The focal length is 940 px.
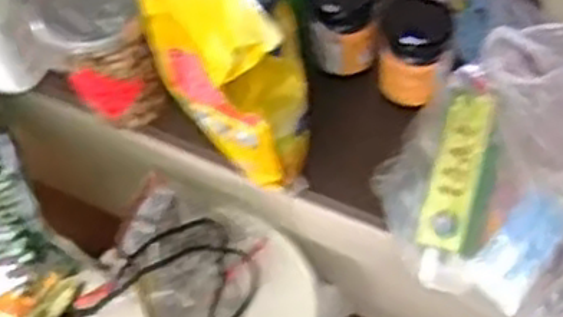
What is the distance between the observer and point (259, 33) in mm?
673

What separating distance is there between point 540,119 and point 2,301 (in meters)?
0.568

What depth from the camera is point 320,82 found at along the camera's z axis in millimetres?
919

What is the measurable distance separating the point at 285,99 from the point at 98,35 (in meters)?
0.164

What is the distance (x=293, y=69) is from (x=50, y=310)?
1.234ft

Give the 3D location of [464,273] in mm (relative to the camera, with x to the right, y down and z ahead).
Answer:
(154, 96, 775)

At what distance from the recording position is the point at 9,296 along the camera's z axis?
96.3 centimetres

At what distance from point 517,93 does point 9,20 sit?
45.4cm

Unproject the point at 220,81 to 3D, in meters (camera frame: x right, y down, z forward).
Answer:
(-0.045, -0.057, 0.713)

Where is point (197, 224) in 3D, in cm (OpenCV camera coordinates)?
(-7.9, 6.3, 89.4)

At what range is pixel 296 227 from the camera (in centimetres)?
95.2

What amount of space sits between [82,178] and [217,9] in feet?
1.435

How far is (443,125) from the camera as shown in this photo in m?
0.824

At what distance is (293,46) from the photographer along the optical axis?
0.812 metres

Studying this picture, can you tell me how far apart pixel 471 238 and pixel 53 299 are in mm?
436

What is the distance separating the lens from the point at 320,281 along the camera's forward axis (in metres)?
0.998

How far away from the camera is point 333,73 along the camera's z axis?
914 mm

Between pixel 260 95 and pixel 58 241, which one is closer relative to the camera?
pixel 260 95

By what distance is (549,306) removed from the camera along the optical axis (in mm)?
754

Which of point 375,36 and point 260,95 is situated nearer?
point 260,95
